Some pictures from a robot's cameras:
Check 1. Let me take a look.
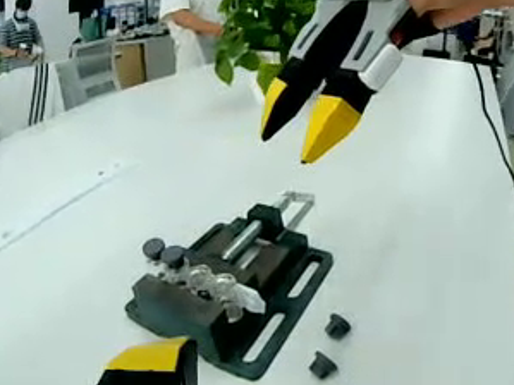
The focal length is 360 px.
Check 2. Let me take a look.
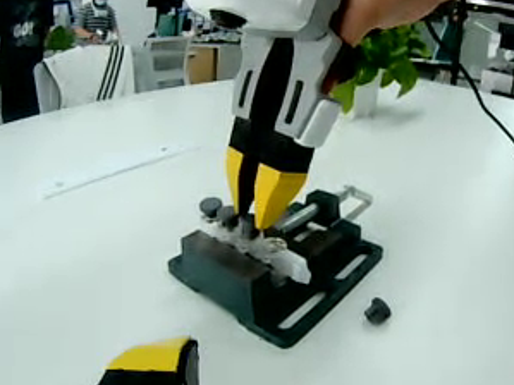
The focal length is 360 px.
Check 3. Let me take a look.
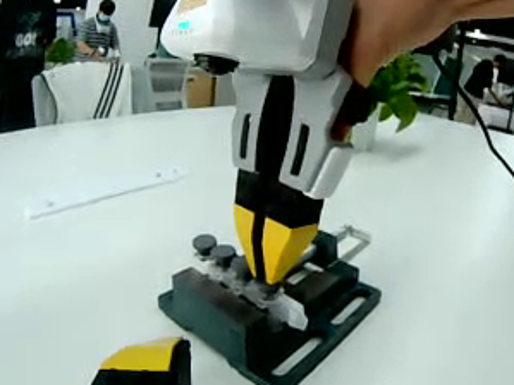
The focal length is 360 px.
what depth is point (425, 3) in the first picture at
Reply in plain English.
The distance between the lens and point (425, 3) in the first picture is 21.5 centimeters.

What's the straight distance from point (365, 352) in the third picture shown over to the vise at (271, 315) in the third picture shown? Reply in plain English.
Measured point to point, point (365, 352) in the third picture shown and the vise at (271, 315) in the third picture shown are 8.2 centimeters apart.

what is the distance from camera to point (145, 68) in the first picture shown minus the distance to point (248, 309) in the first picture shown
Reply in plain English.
Depth-wise, point (145, 68) in the first picture shown exceeds point (248, 309) in the first picture shown by 425.0 centimeters.

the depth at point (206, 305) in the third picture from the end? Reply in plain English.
As far as I can tell, point (206, 305) in the third picture from the end is 24.4 centimeters from the camera.

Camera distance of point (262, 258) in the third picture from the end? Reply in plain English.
The estimated depth of point (262, 258) in the third picture from the end from the camera is 31.3 centimeters.

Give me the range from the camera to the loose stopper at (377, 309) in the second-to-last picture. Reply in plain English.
The camera sees the loose stopper at (377, 309) in the second-to-last picture at a depth of 24.8 centimeters.

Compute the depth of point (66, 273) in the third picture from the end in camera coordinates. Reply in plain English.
The distance between the camera and point (66, 273) in the third picture from the end comes out to 35.4 centimeters.

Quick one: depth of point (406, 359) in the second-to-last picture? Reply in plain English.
The depth of point (406, 359) in the second-to-last picture is 21.4 centimeters.

